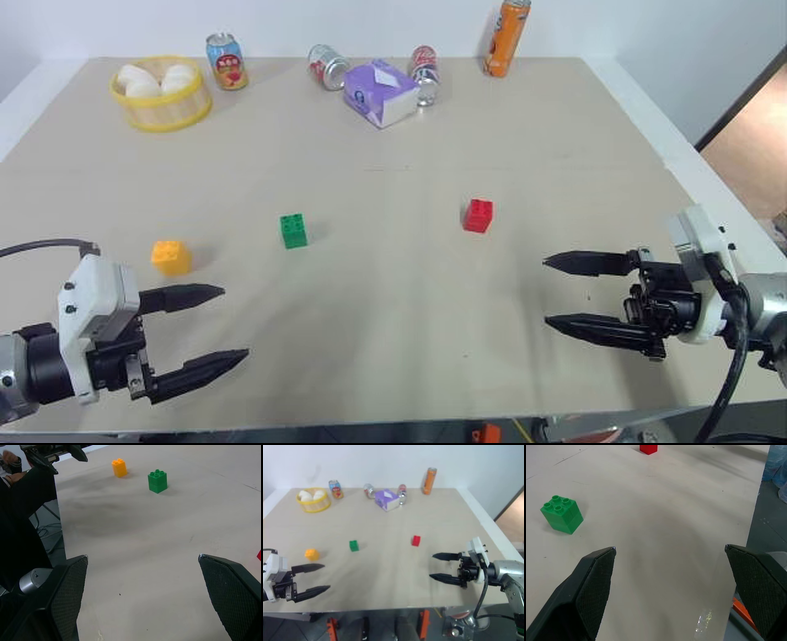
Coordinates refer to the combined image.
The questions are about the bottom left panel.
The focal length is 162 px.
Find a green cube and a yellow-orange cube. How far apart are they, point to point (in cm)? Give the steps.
Green cube: pixel (157, 481), depth ≈ 34.7 cm
Yellow-orange cube: pixel (119, 468), depth ≈ 44.7 cm
Difference in the image plane ≈ 11.6 cm
Depth difference = 44.7 - 34.7 = 10.0 cm
Distance = √(difference in the image plane² + depth difference²) = √(11.6² + 10.0²) = 15.3 cm
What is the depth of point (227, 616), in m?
0.074
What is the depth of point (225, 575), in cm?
7.6
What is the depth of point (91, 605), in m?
0.200
